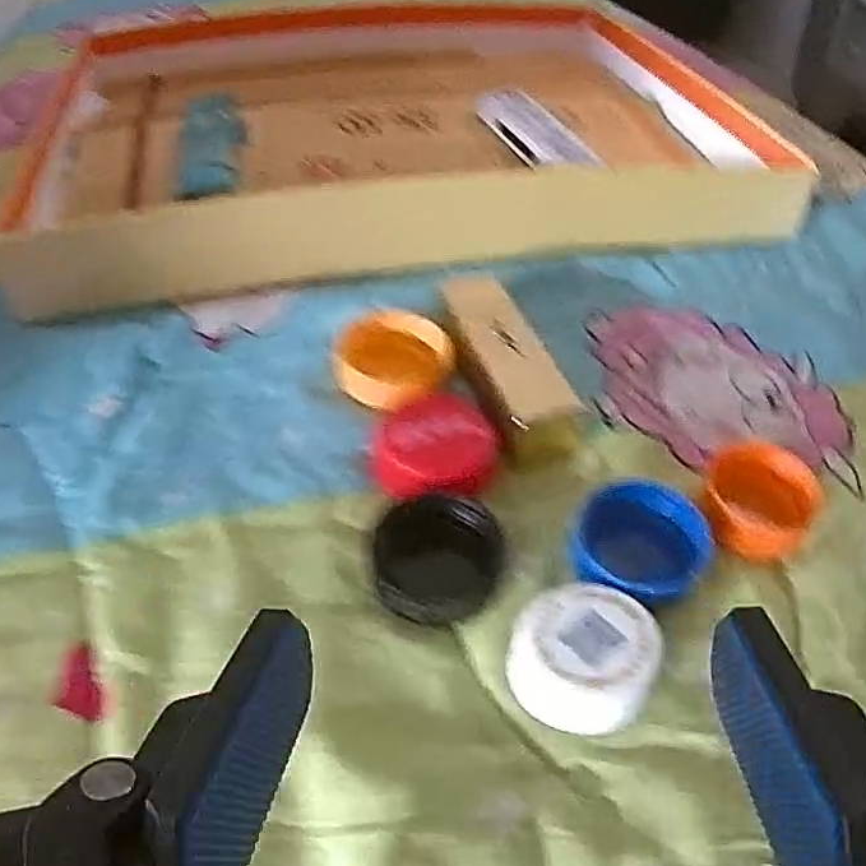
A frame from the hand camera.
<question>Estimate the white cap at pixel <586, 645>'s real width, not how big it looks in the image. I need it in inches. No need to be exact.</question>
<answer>Somewhere near 1 in.</answer>
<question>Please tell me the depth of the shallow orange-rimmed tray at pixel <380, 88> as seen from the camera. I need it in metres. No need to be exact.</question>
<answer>Around 0.37 m.</answer>
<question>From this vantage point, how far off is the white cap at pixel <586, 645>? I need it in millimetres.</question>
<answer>Looks like 149 mm.</answer>
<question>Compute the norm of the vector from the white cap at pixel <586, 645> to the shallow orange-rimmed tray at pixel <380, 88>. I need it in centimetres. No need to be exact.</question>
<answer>They're about 32 cm apart.</answer>
